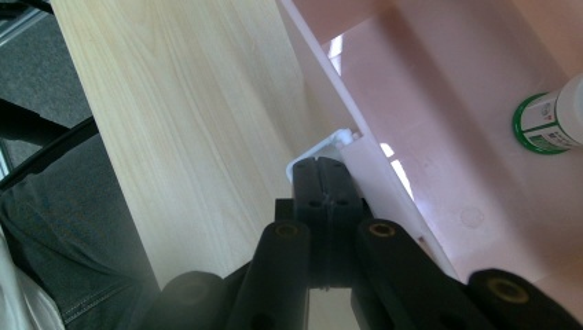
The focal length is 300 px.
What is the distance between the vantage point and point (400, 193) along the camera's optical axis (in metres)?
0.086

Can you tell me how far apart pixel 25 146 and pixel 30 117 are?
79.2cm

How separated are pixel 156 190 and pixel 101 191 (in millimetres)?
127

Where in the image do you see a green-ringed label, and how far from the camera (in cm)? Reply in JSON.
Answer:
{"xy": [543, 124], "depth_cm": 16.9}

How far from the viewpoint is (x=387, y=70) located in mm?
206

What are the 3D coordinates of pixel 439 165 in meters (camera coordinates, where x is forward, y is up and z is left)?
(0.196, -0.001, -0.098)

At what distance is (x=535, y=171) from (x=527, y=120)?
0.033 meters

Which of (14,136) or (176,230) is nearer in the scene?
(176,230)

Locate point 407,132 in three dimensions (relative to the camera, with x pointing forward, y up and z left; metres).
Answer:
(0.201, 0.022, -0.079)

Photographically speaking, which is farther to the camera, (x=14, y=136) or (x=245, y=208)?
(x=14, y=136)

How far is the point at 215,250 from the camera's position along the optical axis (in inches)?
8.68

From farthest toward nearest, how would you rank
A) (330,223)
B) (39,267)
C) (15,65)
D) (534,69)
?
1. (15,65)
2. (39,267)
3. (534,69)
4. (330,223)

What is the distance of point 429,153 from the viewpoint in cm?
19.8

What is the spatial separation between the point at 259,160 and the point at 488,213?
157 mm

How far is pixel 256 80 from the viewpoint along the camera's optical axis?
8.81 inches

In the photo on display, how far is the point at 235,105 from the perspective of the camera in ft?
0.739

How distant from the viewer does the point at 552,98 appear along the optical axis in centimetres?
16.4

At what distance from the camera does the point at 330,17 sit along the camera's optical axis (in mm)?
197

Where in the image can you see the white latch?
(325, 146)
